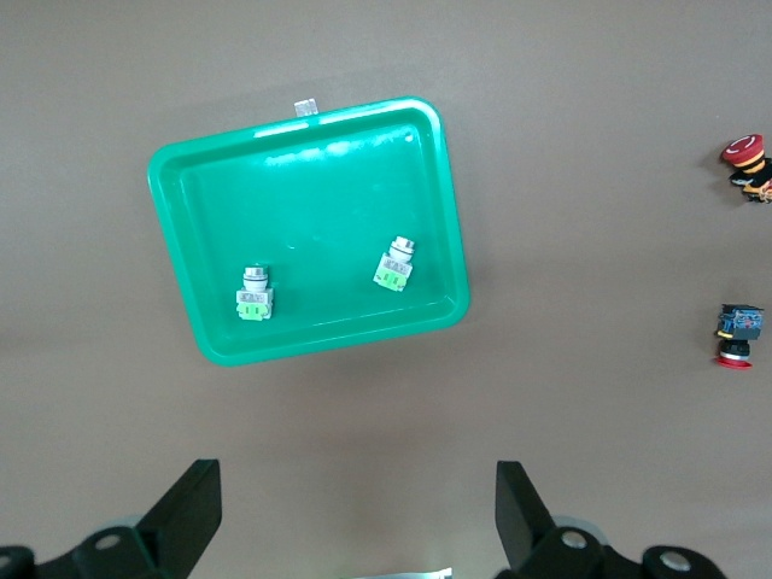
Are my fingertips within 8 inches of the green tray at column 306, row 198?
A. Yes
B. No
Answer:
B.
